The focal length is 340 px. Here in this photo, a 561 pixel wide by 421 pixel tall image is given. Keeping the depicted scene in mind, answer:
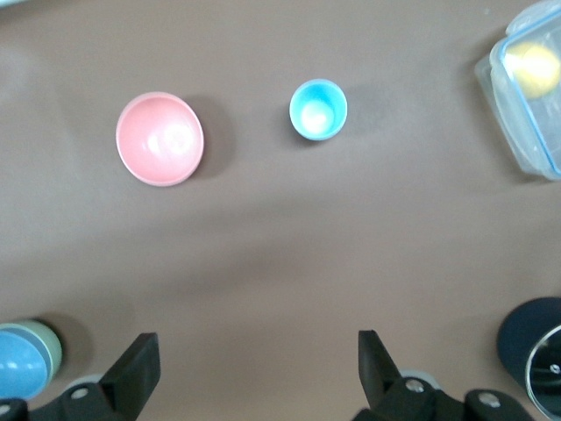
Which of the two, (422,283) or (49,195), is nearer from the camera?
(422,283)

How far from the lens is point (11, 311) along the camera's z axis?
63.4 cm

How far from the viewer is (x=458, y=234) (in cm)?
54.1

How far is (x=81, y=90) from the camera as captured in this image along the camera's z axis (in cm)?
56.1

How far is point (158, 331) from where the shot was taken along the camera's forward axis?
61.4 centimetres

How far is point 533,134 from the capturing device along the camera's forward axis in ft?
1.48

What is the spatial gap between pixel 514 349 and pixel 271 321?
1.256 feet

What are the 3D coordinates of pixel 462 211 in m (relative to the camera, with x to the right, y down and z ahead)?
(0.285, 0.000, 0.535)

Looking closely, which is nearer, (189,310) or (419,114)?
(419,114)

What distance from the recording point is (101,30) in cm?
54.4

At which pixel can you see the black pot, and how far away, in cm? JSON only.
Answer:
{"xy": [545, 364], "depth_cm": 48.1}

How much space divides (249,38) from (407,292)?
18.96 inches

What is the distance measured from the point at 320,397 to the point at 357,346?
0.394 ft

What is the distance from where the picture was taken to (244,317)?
0.59 metres

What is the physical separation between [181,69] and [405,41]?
349 mm

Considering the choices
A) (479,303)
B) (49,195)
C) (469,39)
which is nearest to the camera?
(469,39)

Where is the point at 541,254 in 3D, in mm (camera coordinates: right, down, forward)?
(411, 68, 534)

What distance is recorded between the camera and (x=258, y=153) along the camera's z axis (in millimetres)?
551
